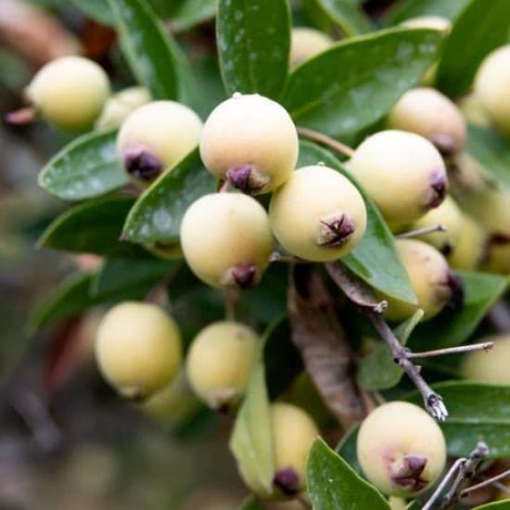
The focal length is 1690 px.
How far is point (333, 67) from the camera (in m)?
0.17
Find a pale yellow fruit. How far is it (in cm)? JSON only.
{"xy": [249, 143], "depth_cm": 14.2}
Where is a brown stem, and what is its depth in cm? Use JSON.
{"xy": [325, 141], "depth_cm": 16.6}
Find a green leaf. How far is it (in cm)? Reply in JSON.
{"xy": [373, 243], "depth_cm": 15.6}
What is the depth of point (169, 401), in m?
0.22
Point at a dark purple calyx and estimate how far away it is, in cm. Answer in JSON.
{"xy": [246, 179], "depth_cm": 14.2}
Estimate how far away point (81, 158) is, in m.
0.17
